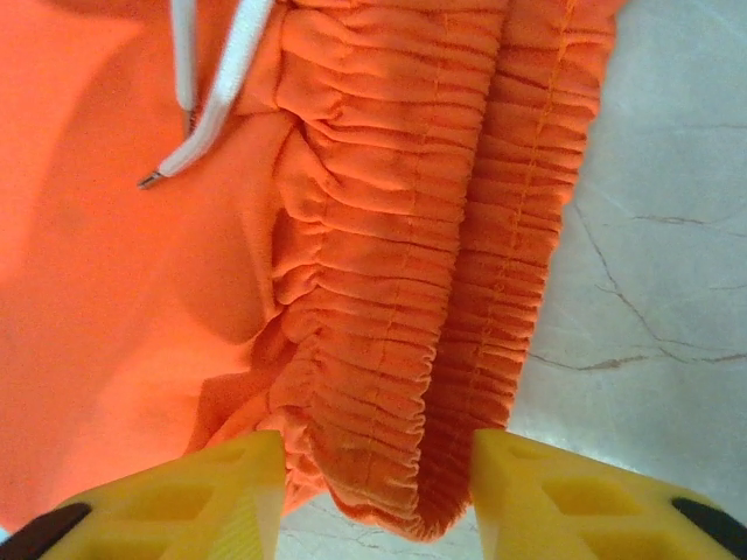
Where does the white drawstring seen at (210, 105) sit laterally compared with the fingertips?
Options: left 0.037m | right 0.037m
left 0.037m
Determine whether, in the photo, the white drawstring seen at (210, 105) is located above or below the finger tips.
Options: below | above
above
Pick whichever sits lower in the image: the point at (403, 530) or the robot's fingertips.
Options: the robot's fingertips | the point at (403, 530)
the point at (403, 530)
